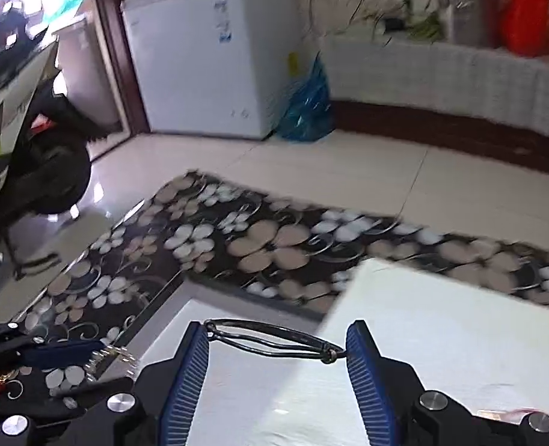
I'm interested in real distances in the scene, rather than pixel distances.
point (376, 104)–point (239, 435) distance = 63.0 in.
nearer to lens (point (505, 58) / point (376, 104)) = Point (505, 58).
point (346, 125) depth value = 69.5 in.
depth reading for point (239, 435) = 10.5 in.
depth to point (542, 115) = 46.5 in.
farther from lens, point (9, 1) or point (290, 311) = Point (9, 1).
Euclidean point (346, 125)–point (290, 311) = 62.0 in.
